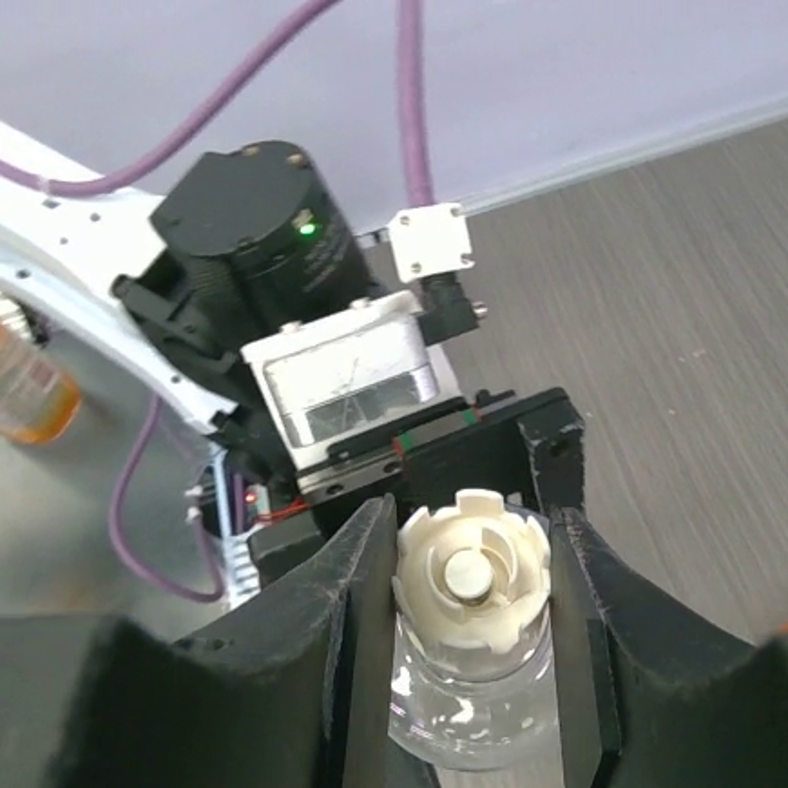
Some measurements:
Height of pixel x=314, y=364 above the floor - 424 mm
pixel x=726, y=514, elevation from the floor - 0 mm
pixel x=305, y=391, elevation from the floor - 421 mm
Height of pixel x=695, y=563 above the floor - 0 mm
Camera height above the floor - 575 mm
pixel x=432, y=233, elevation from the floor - 428 mm
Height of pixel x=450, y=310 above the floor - 419 mm
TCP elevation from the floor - 434 mm
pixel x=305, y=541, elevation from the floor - 373 mm
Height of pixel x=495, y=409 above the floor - 360 mm
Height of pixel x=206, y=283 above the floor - 391 mm
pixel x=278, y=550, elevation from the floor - 375 mm
